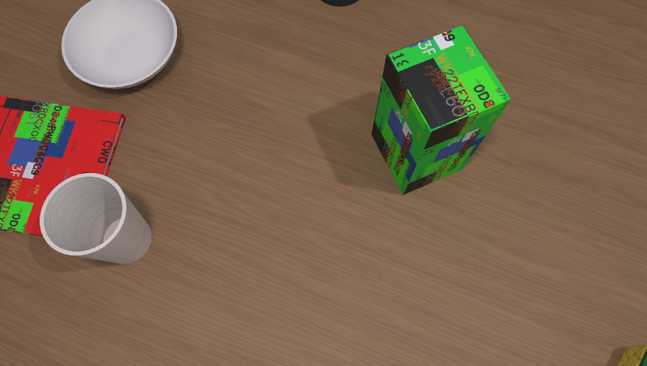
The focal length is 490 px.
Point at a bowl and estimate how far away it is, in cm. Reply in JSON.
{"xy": [119, 42], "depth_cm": 52.5}
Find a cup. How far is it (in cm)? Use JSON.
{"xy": [94, 220], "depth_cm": 43.5}
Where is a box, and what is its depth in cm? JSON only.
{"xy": [435, 107], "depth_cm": 34.5}
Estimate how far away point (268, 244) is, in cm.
45.4
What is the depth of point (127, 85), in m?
0.477
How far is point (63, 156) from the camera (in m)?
0.475
